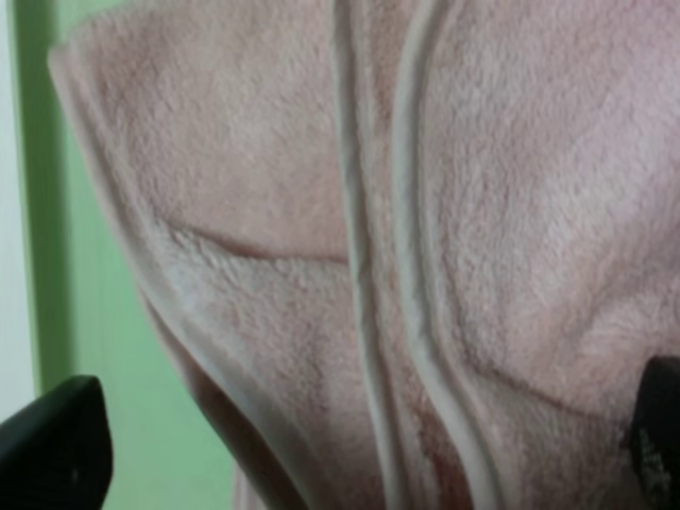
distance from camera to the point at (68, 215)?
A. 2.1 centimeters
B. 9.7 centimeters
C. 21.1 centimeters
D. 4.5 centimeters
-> C
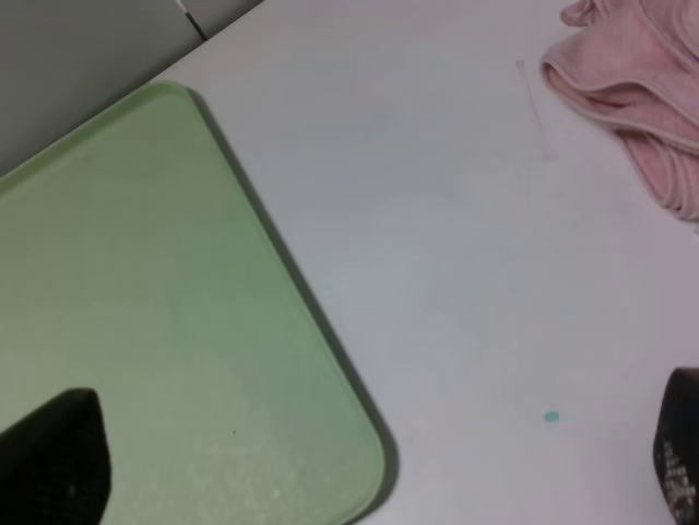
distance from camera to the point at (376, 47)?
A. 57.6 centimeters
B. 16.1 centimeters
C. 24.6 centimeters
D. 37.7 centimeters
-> A
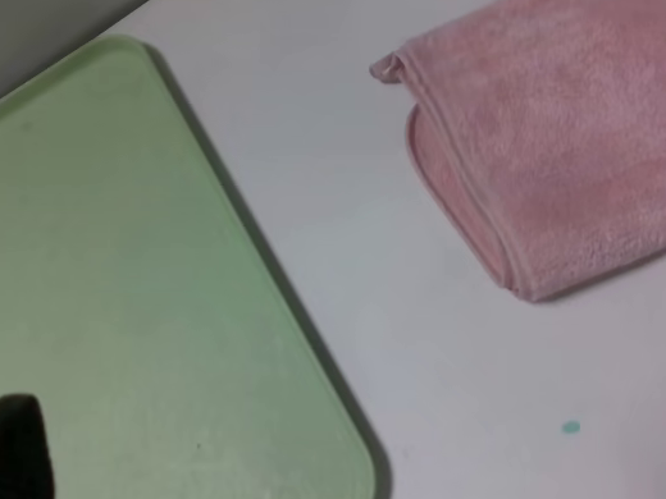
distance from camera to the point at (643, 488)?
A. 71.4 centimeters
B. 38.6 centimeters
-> B
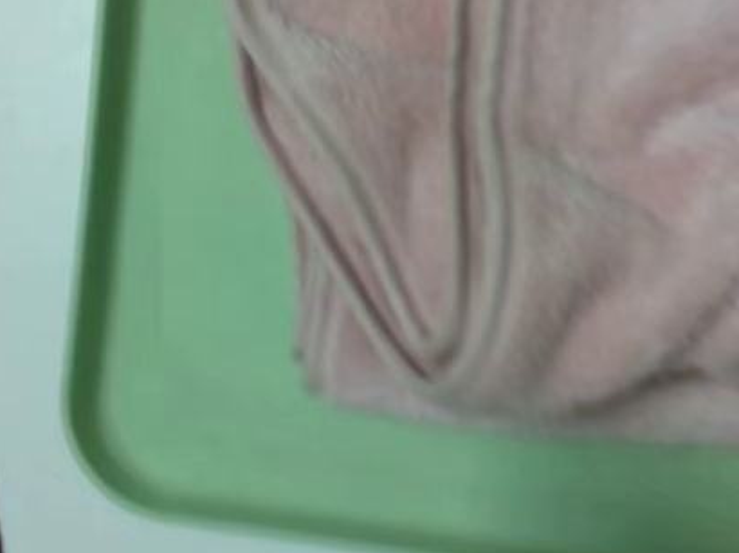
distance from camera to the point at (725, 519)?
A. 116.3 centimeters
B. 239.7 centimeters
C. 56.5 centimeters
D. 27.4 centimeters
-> D
